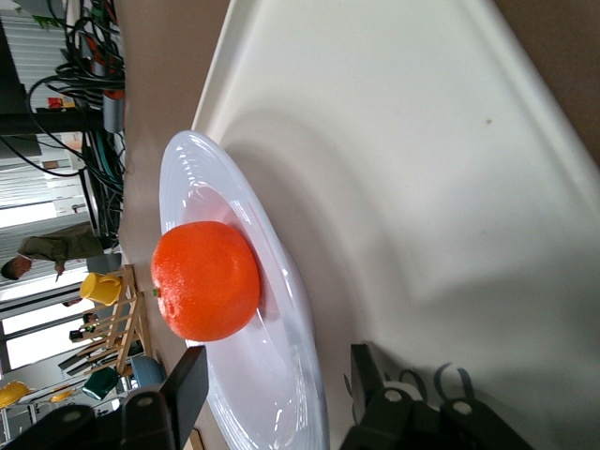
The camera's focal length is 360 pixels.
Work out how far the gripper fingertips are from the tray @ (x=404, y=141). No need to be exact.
roughly 108 millimetres

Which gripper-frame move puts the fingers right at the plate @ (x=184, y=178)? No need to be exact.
left 62 millimetres, up 82 millimetres, forward 72 millimetres

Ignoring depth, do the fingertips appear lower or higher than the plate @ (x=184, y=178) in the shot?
lower

